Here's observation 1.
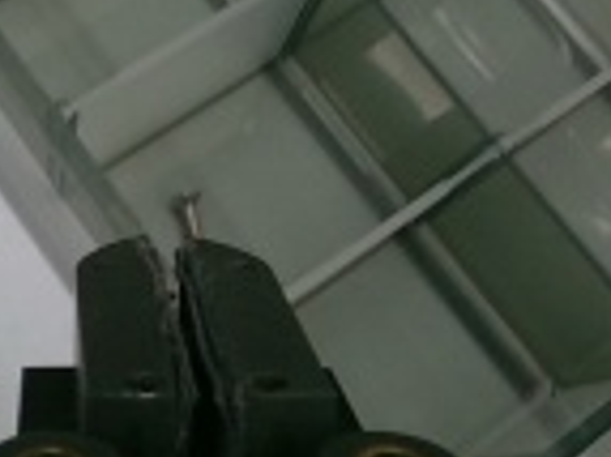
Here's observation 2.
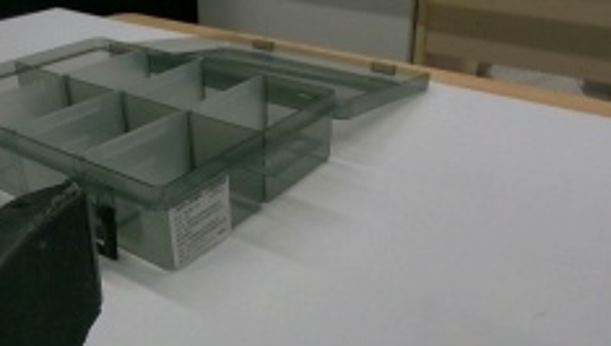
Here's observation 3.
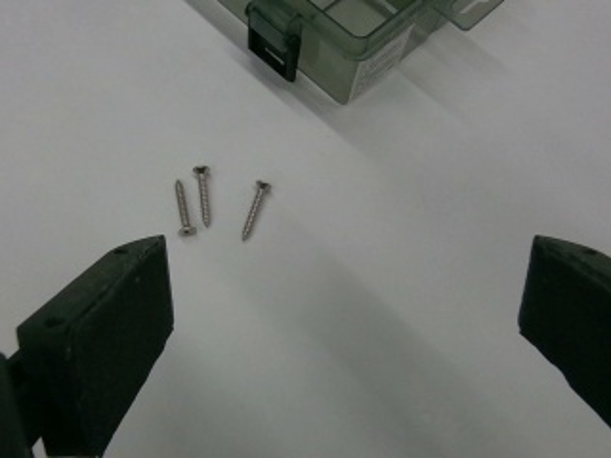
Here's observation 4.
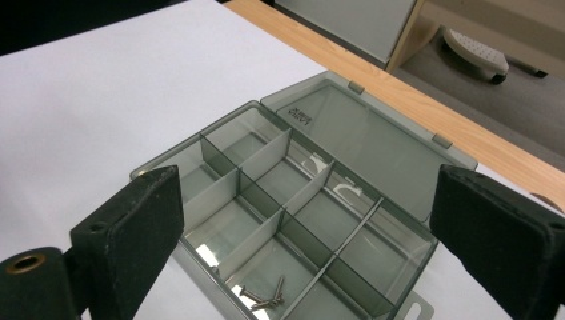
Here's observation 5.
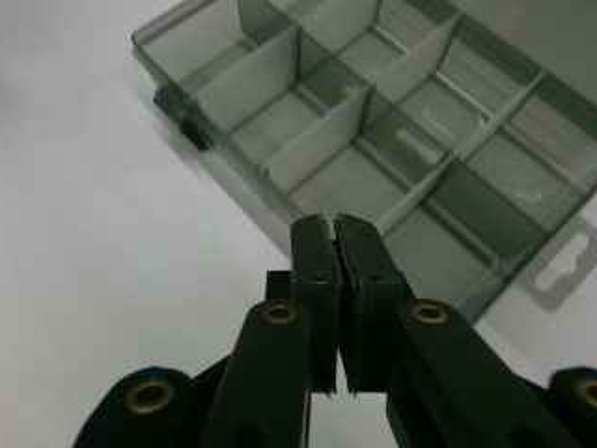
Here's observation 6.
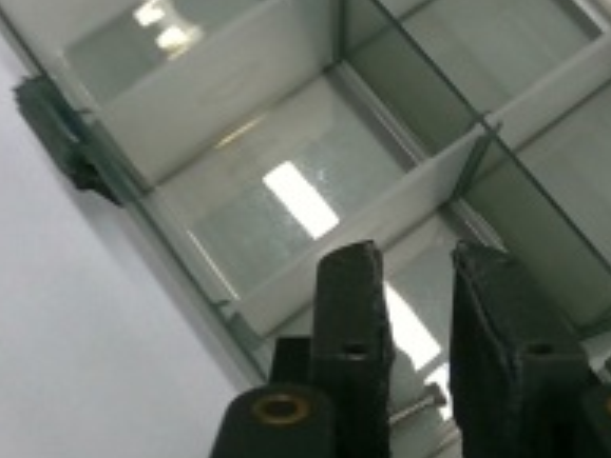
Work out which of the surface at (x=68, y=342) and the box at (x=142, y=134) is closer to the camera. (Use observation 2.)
The surface at (x=68, y=342).
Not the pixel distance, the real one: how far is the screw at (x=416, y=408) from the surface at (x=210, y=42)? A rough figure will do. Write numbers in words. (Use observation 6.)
Four inches.
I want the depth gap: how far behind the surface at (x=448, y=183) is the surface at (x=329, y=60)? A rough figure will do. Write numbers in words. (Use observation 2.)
Seven inches.
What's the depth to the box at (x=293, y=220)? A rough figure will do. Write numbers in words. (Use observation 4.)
Eight inches.
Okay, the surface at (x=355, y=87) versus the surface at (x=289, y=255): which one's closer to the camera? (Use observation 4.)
The surface at (x=289, y=255).
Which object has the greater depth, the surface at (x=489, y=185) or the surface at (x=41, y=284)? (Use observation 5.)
The surface at (x=41, y=284).
